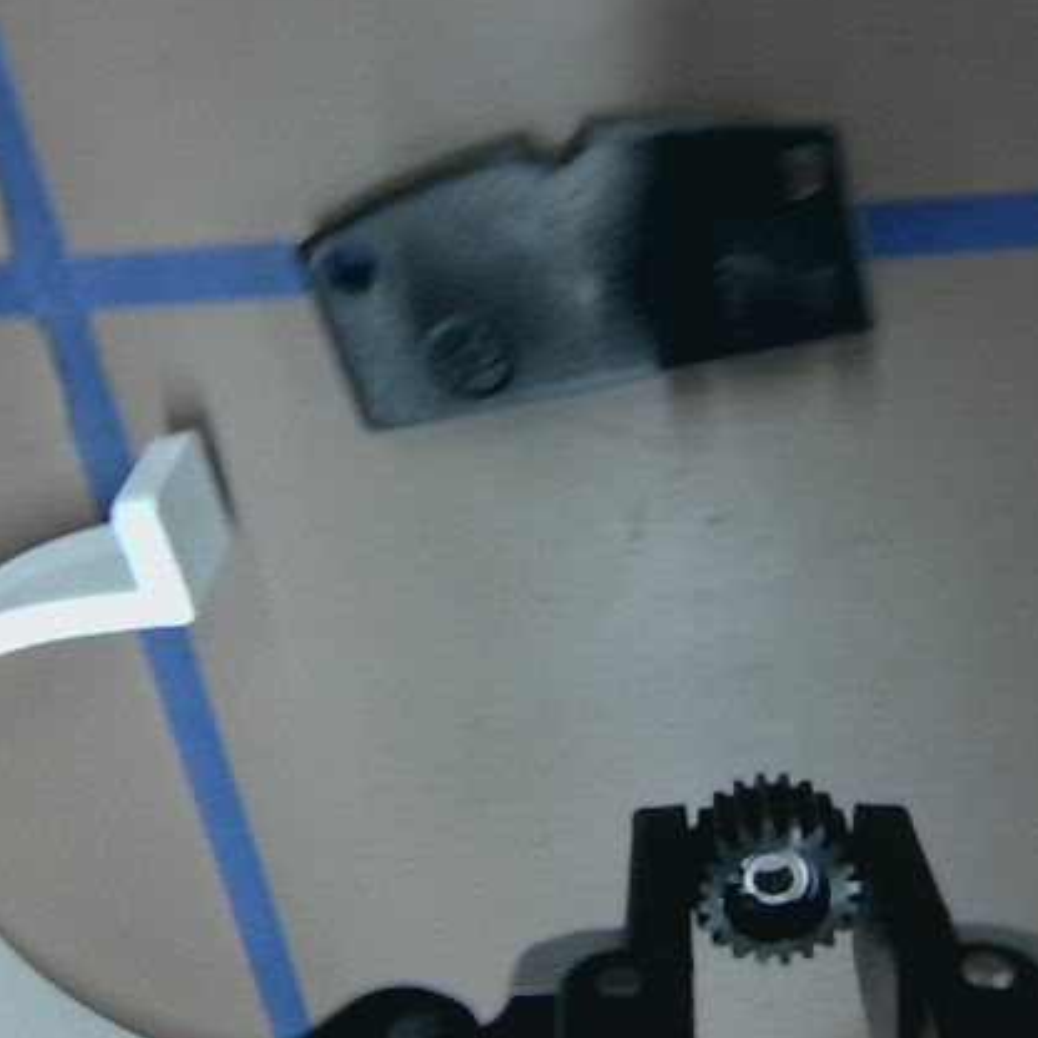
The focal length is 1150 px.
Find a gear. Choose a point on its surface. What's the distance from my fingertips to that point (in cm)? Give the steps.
Where the fingertips would meet: pixel (769, 877), depth ≈ 16.0 cm
Gear: pixel (782, 884), depth ≈ 15.4 cm
Forward = object depth - fingertip depth = 15.4 - 16.0 = -0.6 cm
Right of the fingertips ≈ 0.1 cm
Down from the fingertips ≈ -0.1 cm
Total distance = √(forward² + right² + down²) = √((-0.6)² + 0.1² + (-0.1)²) = 0.6 cm
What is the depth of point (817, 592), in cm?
22.5
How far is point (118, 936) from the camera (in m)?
0.266
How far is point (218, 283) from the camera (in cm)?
19.8
